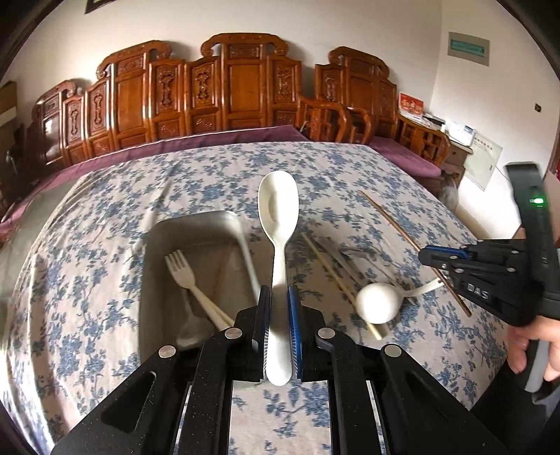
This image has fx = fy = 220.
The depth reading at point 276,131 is 111.1 centimetres.
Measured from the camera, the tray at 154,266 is 23.1 centimetres away.
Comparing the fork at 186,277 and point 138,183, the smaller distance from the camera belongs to the fork at 186,277.
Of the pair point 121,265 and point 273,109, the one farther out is point 273,109.
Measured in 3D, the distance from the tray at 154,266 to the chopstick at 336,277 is 23.4 centimetres.
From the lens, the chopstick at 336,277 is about 27.6 centimetres away.
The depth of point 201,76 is 92.3 centimetres.
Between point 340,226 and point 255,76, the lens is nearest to point 340,226.
